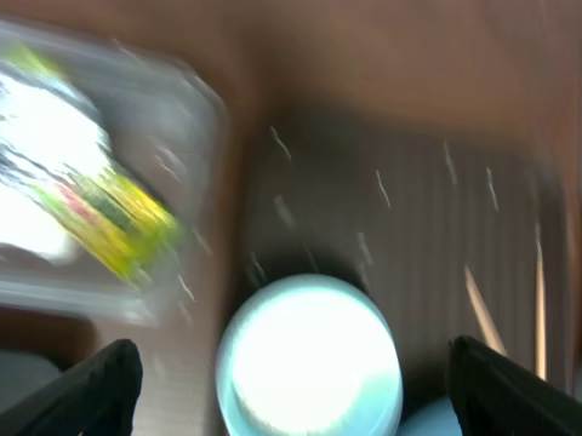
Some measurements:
[INFO] the spot at column 474, row 114 depth estimate: 36 cm.
[INFO] measured depth of the spot at column 108, row 200: 26 cm.
[INFO] the spot at column 580, row 56 vs the spot at column 497, row 296 depth delta: 6 cm.
[INFO] the spot at column 146, row 47 camera range: 30 cm.
[INFO] the spot at column 347, row 382 camera depth: 27 cm.
[INFO] dist the spot at column 474, row 114 to the spot at column 580, row 56: 15 cm.
[INFO] the spot at column 463, row 191 distance from lens: 34 cm.
[INFO] dist the spot at column 146, row 47 to the spot at column 347, row 382: 29 cm.
